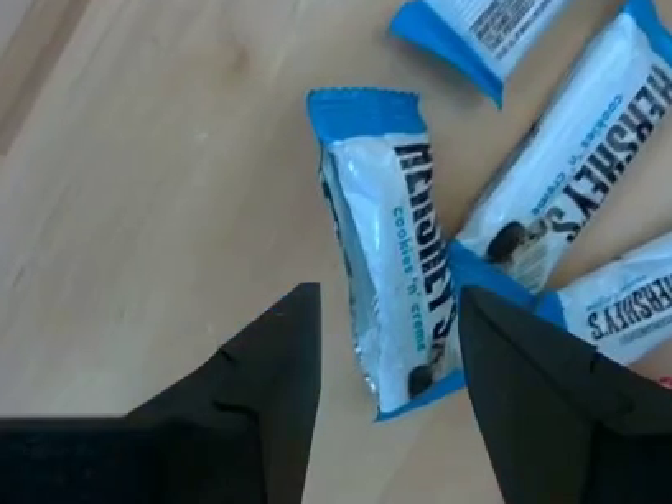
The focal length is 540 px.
measured depth of the packet near column 630, row 78:
138 millimeters
the packet near column 630, row 78 span:
78 millimeters
